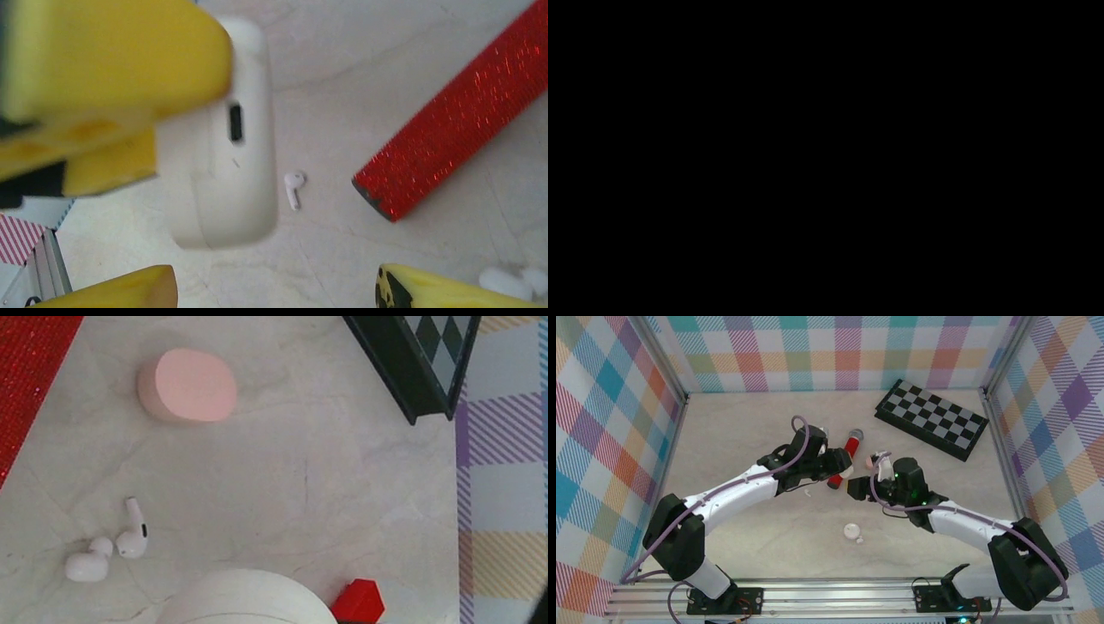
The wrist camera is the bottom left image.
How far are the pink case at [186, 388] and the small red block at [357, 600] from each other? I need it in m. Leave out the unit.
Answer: 0.225
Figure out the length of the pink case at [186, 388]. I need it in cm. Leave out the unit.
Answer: 6.1
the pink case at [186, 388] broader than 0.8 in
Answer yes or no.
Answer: Yes.
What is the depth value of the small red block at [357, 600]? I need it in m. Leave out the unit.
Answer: 0.377
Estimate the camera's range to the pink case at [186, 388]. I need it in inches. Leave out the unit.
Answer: 10.3
